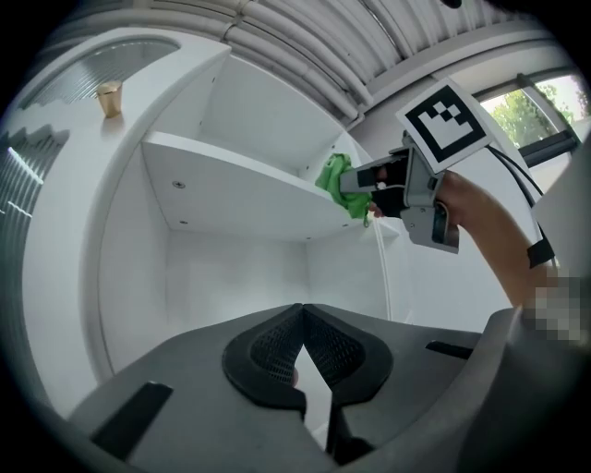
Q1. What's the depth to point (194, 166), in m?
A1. 0.111 m

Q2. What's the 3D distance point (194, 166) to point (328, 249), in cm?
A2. 38.1 cm

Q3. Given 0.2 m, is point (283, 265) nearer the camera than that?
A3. nope

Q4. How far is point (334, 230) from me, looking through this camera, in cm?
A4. 37.0 cm

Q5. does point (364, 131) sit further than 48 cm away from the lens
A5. yep

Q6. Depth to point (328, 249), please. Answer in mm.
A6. 419 mm

